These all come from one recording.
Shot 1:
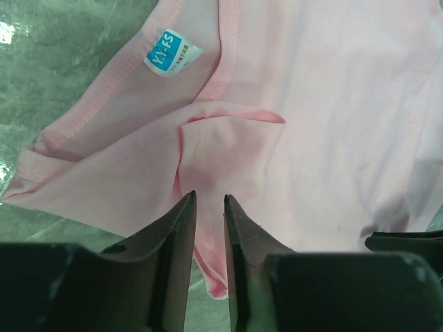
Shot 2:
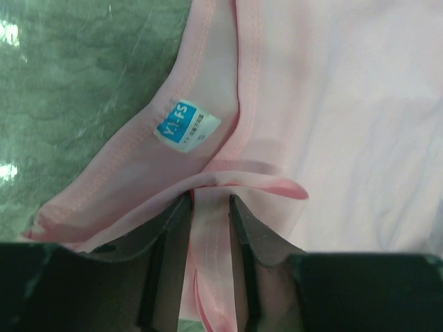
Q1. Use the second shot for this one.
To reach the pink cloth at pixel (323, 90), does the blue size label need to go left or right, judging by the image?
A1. Right

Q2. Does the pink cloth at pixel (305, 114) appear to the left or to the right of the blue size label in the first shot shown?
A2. Right

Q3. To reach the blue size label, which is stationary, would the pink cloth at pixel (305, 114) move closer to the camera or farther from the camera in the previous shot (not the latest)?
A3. Closer

